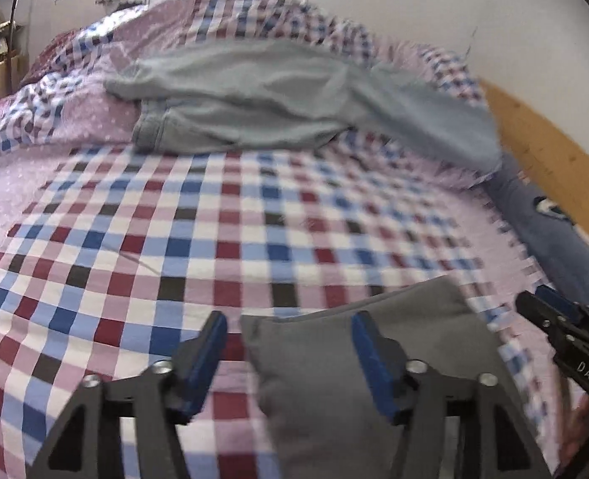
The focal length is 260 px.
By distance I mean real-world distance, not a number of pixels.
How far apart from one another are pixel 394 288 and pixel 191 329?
8.32 inches

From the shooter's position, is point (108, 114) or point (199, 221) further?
point (108, 114)

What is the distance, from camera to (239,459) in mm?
111

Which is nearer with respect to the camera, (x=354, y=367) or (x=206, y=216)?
(x=354, y=367)

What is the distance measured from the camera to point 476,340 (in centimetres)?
19.8

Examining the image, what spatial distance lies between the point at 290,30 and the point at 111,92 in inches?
19.00

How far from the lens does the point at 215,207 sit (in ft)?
0.934

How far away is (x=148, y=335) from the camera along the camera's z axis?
168 millimetres

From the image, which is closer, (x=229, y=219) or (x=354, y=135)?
(x=229, y=219)

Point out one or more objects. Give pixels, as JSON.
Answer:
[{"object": "dark grey garment", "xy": [355, 362]}]

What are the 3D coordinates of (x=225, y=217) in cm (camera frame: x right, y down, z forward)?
(-7.6, -2.5, 27.7)

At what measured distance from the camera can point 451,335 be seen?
20.6 cm

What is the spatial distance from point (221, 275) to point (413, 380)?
0.190 m

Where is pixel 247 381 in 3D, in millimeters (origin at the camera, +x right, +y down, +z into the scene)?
(-33, 102, 163)

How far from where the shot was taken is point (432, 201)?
46.8 centimetres

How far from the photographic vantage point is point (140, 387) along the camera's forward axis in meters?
0.059

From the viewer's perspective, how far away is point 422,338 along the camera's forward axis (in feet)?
0.670

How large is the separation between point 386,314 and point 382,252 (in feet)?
0.346
